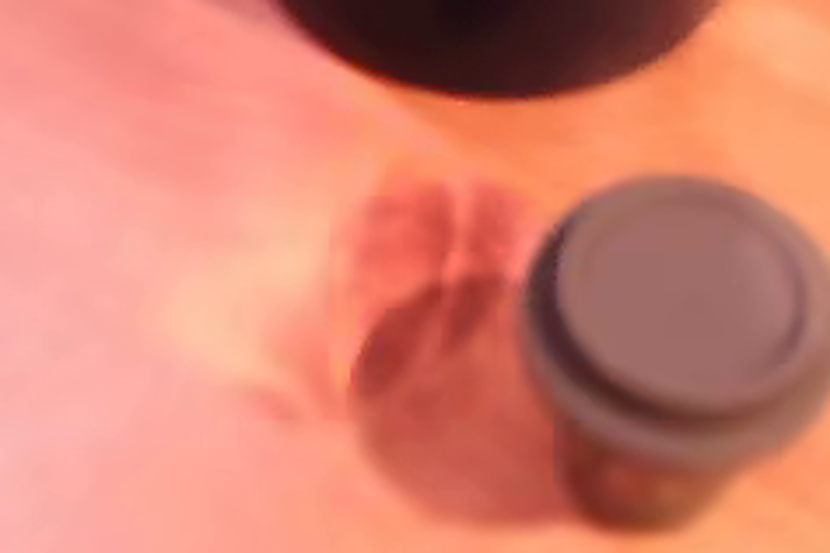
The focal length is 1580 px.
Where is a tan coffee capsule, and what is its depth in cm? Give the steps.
Position in the image: (681, 302)
Endpoints: (633, 184), (737, 470)
Size in the image = √((737 − 633)² + (470 − 184)²) = 304 px
Physical size ≈ 3.3 cm
Depth = focal length × physical size ÷ size in the image = 1580 × 3.3 ÷ 304 = 17.2 cm
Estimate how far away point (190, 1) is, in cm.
22.8
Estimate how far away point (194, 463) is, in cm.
19.7
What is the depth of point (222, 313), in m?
0.207
